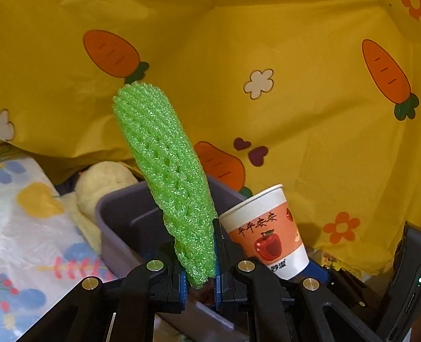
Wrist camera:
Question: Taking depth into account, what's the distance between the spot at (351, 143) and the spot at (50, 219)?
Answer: The estimated distance from the spot at (50, 219) to the spot at (351, 143) is 515 millimeters.

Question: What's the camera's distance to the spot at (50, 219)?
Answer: In camera coordinates, the spot at (50, 219) has a depth of 216 millimeters.

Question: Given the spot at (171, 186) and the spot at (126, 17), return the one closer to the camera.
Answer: Between the spot at (171, 186) and the spot at (126, 17), the one closer to the camera is the spot at (171, 186).

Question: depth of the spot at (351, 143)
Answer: The camera sees the spot at (351, 143) at a depth of 337 millimeters.

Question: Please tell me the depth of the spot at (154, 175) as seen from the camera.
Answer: Measured from the camera, the spot at (154, 175) is 90 millimeters away.

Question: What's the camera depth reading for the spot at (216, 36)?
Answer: The spot at (216, 36) has a depth from the camera of 400 millimeters.

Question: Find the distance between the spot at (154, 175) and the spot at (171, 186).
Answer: The straight-line distance between the spot at (154, 175) and the spot at (171, 186) is 9 millimeters.

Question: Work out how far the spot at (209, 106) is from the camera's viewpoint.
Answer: The spot at (209, 106) is at a depth of 443 millimeters.

